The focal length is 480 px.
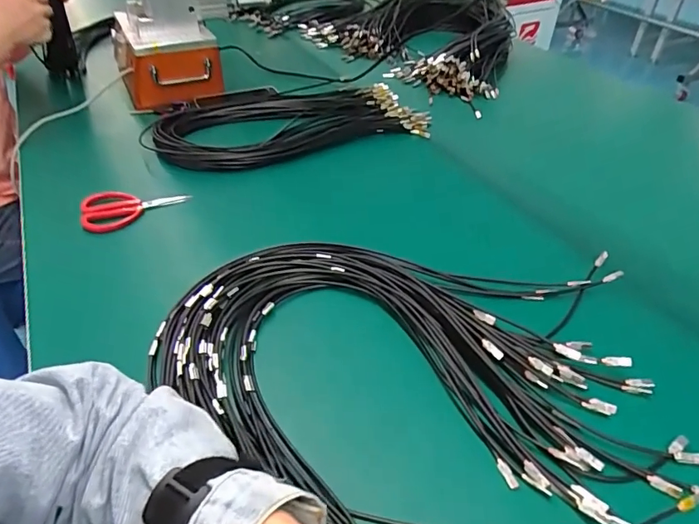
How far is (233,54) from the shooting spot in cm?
112.9

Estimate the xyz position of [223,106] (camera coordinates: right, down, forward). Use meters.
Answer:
(-0.242, -0.300, 0.926)

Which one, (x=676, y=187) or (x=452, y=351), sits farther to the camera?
(x=676, y=187)

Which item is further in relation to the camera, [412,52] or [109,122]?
[412,52]

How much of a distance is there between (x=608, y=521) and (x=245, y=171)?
0.64 metres

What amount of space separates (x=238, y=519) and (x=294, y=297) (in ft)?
1.03

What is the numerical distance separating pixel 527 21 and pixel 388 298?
6.989 ft

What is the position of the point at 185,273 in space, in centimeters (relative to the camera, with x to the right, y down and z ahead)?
(-29.4, 2.0, 86.2)

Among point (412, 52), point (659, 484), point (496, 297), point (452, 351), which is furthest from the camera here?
point (412, 52)

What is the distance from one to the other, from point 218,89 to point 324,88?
0.724ft

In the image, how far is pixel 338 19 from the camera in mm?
1429

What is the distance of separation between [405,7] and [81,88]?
87.5 centimetres

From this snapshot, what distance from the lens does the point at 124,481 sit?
0.29 m

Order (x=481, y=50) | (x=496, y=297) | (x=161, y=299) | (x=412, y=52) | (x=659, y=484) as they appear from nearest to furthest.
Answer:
1. (x=659, y=484)
2. (x=496, y=297)
3. (x=161, y=299)
4. (x=481, y=50)
5. (x=412, y=52)

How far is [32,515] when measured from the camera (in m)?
0.27

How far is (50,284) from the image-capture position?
0.86 metres

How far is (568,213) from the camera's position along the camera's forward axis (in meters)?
1.10

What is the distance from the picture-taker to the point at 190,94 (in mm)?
971

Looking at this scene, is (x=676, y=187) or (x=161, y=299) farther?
(x=676, y=187)

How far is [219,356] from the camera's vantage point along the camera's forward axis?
45.4 centimetres

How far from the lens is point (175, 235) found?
32.48 inches

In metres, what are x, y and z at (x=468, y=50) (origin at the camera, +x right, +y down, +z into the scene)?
(0.266, -0.472, 1.075)

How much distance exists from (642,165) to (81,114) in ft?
4.11
